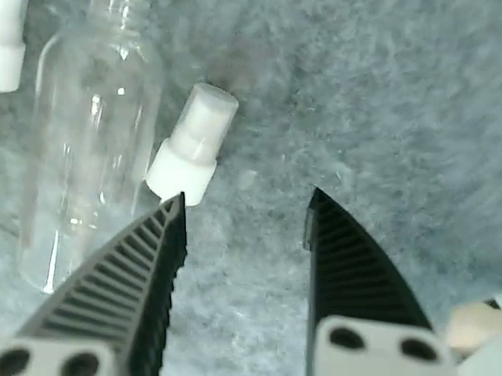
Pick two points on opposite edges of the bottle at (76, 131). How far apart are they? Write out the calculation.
Actual size ≈ 5.0 cm
Opposite edges: (34, 126), (152, 142)
Size in the image = sqrt((152 - 34)^2 + (142 - 126)^2) = 119 px
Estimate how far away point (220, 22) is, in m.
0.140
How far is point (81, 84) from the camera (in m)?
0.155
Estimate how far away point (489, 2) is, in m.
0.128
